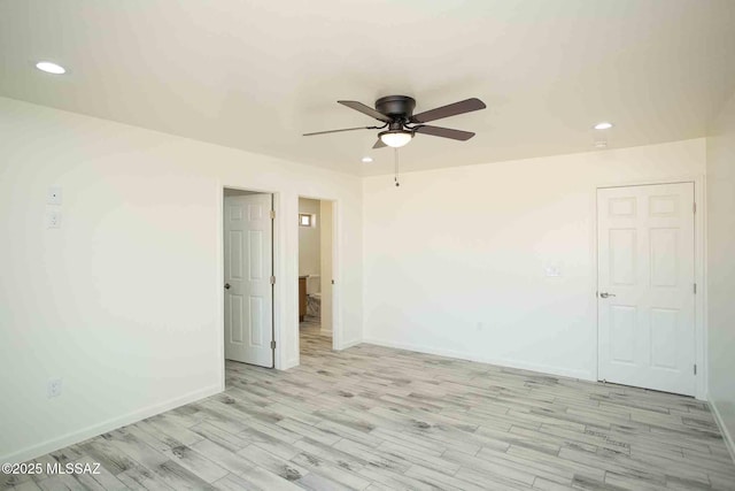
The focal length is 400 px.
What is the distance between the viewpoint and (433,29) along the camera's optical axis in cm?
185

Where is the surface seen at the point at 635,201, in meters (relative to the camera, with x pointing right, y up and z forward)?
(2.79, 0.45, 4.12)

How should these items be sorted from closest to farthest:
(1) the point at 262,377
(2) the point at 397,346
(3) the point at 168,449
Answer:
1. (3) the point at 168,449
2. (1) the point at 262,377
3. (2) the point at 397,346

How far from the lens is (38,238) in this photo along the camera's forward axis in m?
2.85

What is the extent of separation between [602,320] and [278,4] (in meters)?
4.35

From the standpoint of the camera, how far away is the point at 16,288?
2748 mm

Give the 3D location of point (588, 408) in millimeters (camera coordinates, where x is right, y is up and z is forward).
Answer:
(2015, -1486, 3611)

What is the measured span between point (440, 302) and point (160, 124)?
385cm

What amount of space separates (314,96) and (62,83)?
1536 mm

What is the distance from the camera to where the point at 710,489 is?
242 cm

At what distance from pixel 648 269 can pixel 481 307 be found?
1.81 meters

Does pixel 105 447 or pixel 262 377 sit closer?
pixel 105 447

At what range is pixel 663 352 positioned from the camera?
4.00 meters

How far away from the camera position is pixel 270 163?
4.57m

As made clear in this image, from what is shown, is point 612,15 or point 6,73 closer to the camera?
point 612,15

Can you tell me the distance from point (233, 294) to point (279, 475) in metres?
2.93

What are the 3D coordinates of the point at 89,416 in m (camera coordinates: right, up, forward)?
(-2.18, -1.34, 3.10)

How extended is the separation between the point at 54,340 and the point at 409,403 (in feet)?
9.66

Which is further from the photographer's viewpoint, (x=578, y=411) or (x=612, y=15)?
(x=578, y=411)

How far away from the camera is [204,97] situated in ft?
8.83

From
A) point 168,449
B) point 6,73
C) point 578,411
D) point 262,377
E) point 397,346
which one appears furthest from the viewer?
point 397,346

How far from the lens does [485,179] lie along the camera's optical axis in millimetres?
4977

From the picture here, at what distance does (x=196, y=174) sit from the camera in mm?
3840
